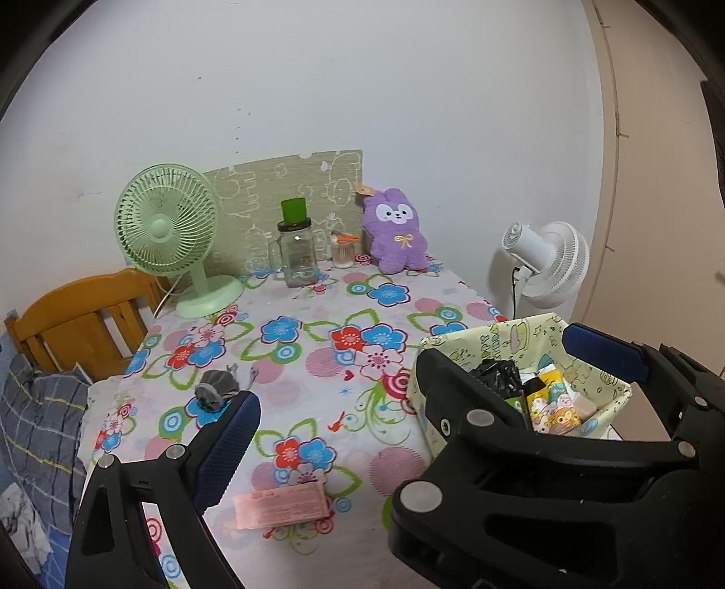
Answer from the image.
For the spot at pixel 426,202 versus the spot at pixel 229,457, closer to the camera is the spot at pixel 229,457.
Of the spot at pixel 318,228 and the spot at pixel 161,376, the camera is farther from the spot at pixel 318,228.
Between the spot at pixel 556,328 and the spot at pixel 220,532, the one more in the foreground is the spot at pixel 220,532.
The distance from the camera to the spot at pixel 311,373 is 0.375 m.
